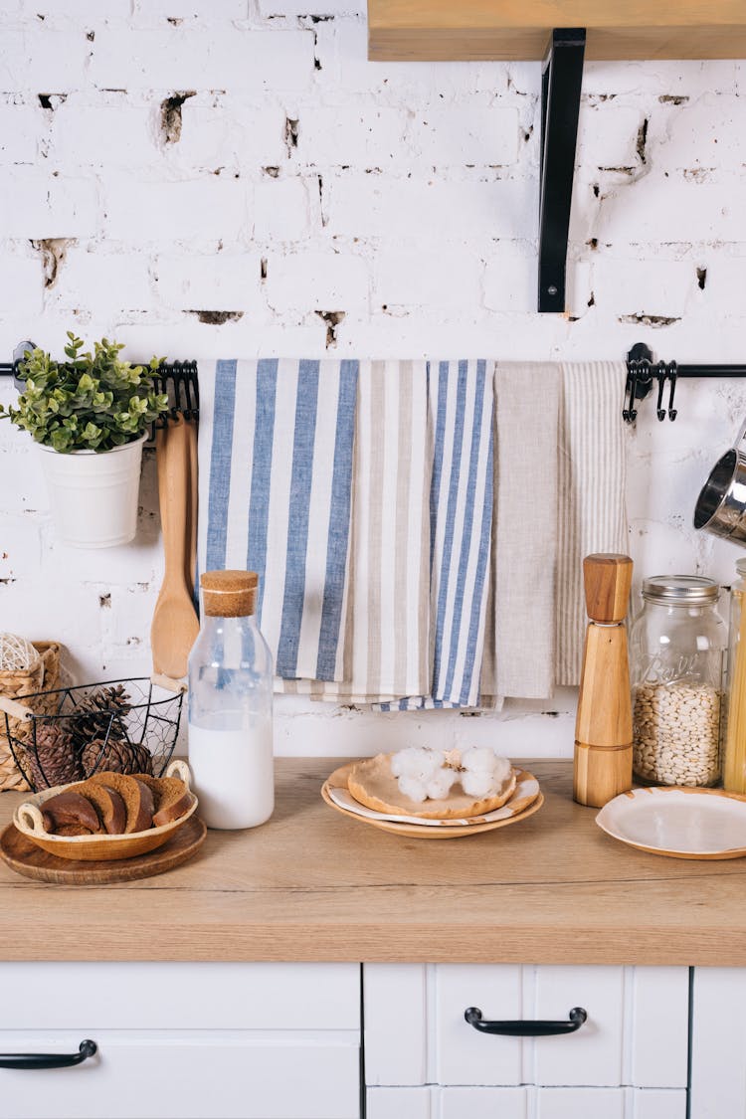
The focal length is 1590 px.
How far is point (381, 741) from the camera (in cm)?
176.7
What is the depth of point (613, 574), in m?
1.57
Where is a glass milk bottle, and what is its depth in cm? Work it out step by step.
Location: (232, 705)
Edges: (227, 571), (234, 826)
Span in pixels = √((234 − 227)² + (826 − 571)²) = 255 px
Physical span ≈ 24.9 cm
Distance = focal length × physical span ÷ span in pixels = 1590 × 24.9 ÷ 255 = 155.3 cm
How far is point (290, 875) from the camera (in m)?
1.46
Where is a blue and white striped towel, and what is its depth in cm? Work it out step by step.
Location: (457, 531)
Edges: (450, 706), (466, 364)
Span in pixels = √((466 − 450)² + (706 − 364)²) = 342 px
Physical span ≈ 36.2 cm
Distance = focal length × physical span ÷ span in pixels = 1590 × 36.2 ÷ 342 = 168.3 cm
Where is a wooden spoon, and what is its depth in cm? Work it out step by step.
Location: (174, 545)
Edges: (172, 677), (179, 415)
Span in pixels = √((179 − 172)² + (677 − 415)²) = 262 px
Physical span ≈ 28.2 cm
Distance = focal length × physical span ÷ span in pixels = 1590 × 28.2 ÷ 262 = 171.1 cm
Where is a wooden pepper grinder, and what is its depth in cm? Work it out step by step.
Location: (604, 685)
Edges: (600, 806), (609, 553)
Span in pixels = √((609 − 600)² + (806 − 553)²) = 253 px
Physical span ≈ 25.3 cm
Distance = focal length × physical span ÷ span in pixels = 1590 × 25.3 ÷ 253 = 159.0 cm
